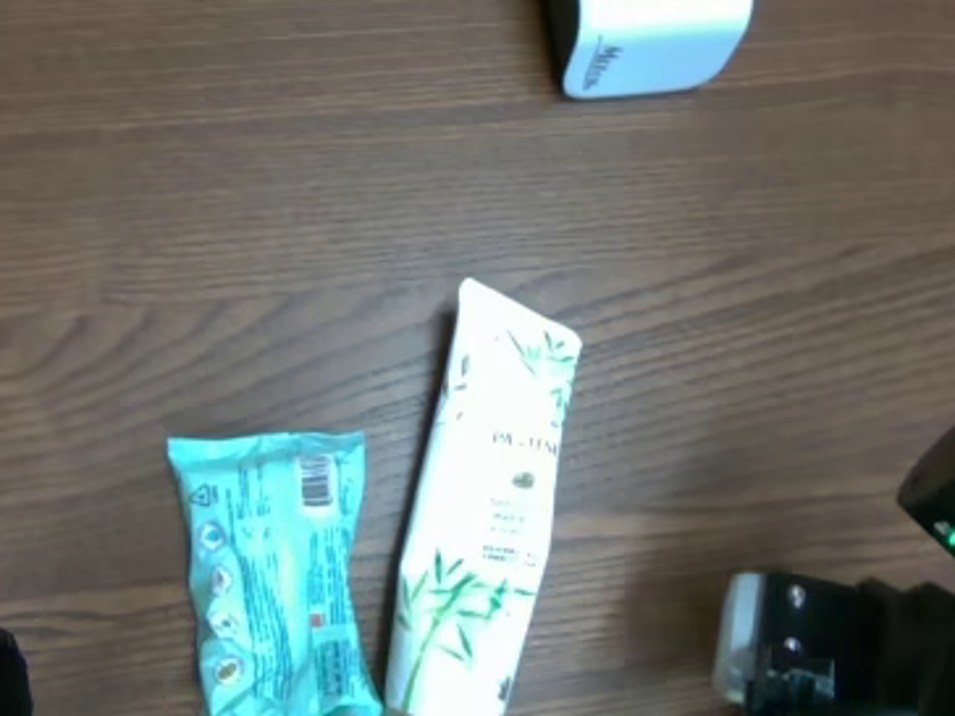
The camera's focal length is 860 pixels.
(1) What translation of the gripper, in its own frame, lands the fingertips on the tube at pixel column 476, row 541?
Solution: Right by 0.2 inches, down by 5.9 inches and forward by 8.8 inches.
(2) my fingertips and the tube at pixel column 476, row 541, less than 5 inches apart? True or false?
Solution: False.
